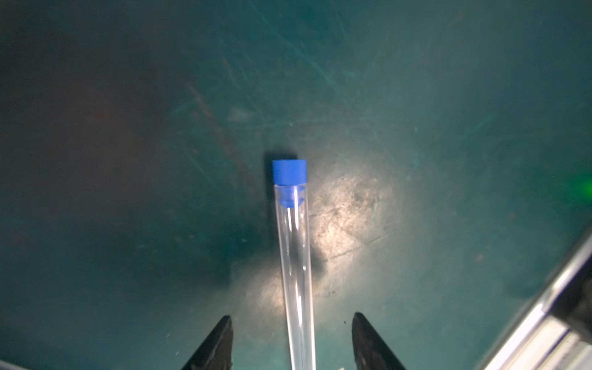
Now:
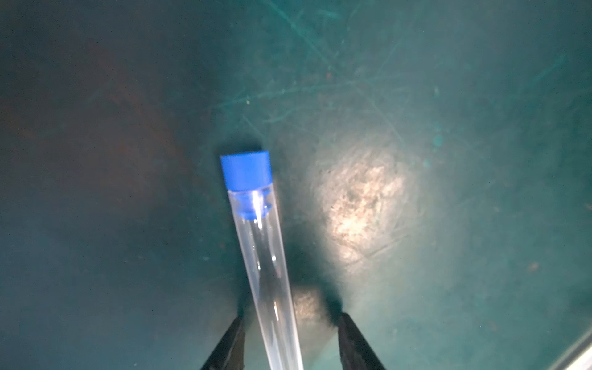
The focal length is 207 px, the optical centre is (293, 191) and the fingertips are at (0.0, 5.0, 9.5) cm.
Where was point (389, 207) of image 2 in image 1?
[383, 207]
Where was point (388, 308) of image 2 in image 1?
[379, 287]
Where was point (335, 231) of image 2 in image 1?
[344, 223]
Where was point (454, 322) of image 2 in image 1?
[427, 300]
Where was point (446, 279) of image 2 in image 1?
[421, 265]
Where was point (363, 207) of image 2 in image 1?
[364, 206]
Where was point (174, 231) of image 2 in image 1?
[222, 216]
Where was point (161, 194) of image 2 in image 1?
[217, 186]
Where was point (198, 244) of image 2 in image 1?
[239, 229]
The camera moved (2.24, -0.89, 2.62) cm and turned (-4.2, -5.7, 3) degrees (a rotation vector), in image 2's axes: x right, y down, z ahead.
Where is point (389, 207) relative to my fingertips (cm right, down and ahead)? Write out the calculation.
Match in image 1: (383, 207)
Lens distortion: small
Without the rotation = (383, 207) rotated by (4.2, 5.7, -3) degrees = (409, 187)
Parallax in x = 409 - 389 = 20 px
Pixels from centre = 409 - 293 = 116 px
Depth = (focal length * move right - pixels from centre * move ahead) / parallax = (207 * 2.24 - 116 * 2.62) / 20 = (463.68 - 303.92) / 20 = 159.76 / 20 = 8.0 cm
Right of the camera = (x - centre x) * depth / focal length = (389 - 293) * 8.0 / 207 = 3.7 cm
Down from the camera = (y - centre y) * depth / focal length = (207 - 191) * 8.0 / 207 = 0.6 cm
From the fingertips = (right, down, depth) - fingertips = (3.7, 0.6, 8.0) - (0.0, 5.0, 9.5) = (3.7, -4.4, -1.5) cm
Between the fingers? no
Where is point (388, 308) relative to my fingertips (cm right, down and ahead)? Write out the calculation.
Match in image 1: (379, 287)
Lens distortion: small
Without the rotation = (379, 287) rotated by (4.2, 5.7, -3) degrees = (406, 268)
Parallax in y = 268 - 308 = -40 px
Pixels from centre = 268 - 191 = 77 px
Depth = (focal length * move down - pixels from centre * move ahead) / parallax = (207 * (-0.89) - 77 * 2.62) / (-40) = (-184.23 - 201.74) / (-40) = -385.97 / (-40) = 9.6 cm
Right of the camera ≈ 4.4 cm
Down from the camera ≈ 5.1 cm
From the fingertips = (right, down, depth) - fingertips = (4.4, 5.1, 9.6) - (0.0, 5.0, 9.5) = (4.4, 0.1, 0.1) cm
Between the fingers? maybe
